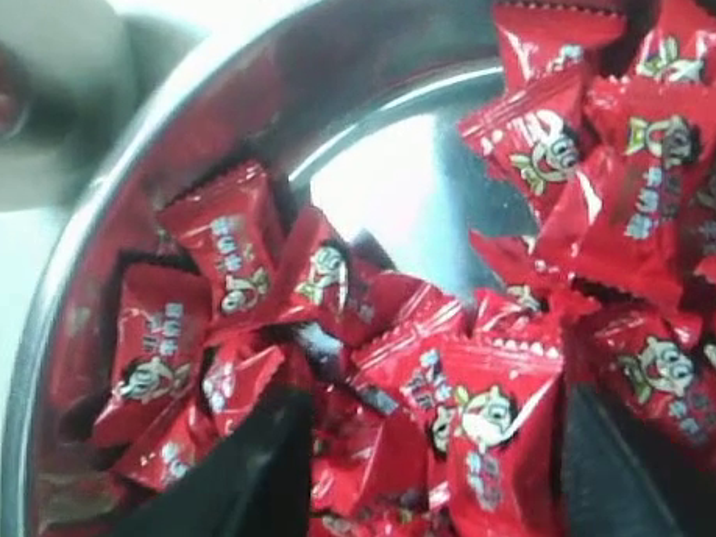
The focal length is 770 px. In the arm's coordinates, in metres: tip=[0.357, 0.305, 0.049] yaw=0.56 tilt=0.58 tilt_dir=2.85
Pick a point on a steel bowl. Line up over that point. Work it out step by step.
Steel bowl: pixel (343, 81)
Going straight down, the gripper lands at: (502, 411)
Offset right in the picture ~ -0.048 m
Offset up in the picture ~ 0.074 m
Picture right, in the arm's axes = (cos(yaw), sin(yaw)) = (cos(0.56), sin(0.56)) = (0.847, 0.531)
Picture up, in the arm's axes = (-sin(yaw), cos(yaw)) = (-0.531, 0.847)
Move = offset right * picture right + offset up * picture up = -0.048 * (0.847, 0.531) + 0.074 * (-0.531, 0.847) = (-0.080, 0.037) m
Target = tip + move = (0.357, 0.305) + (-0.080, 0.037) = (0.277, 0.342) m
Distance to move = sqrt((-0.080)**2 + 0.037**2) = 0.088 m
Lined up before the move (within 0.02 m)? 0.088 >= 0.02, so no
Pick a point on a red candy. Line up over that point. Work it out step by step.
Red candy: pixel (163, 316)
Going straight down, the gripper lands at: (502, 411)
Offset right in the picture ~ -0.093 m
Offset up in the picture ~ 0.015 m
Picture right, in the arm's axes = (cos(yaw), sin(yaw)) = (cos(0.56), sin(0.56)) = (0.847, 0.531)
Picture up, in the arm's axes = (-sin(yaw), cos(yaw)) = (-0.531, 0.847)
Move = offset right * picture right + offset up * picture up = -0.093 * (0.847, 0.531) + 0.015 * (-0.531, 0.847) = (-0.087, -0.037) m
Target = tip + move = (0.357, 0.305) + (-0.087, -0.037) = (0.270, 0.268) m
Distance to move = sqrt((-0.087)**2 + (-0.037)**2) = 0.095 m
Lined up before the move (within 0.02 m)? 0.095 >= 0.02, so no
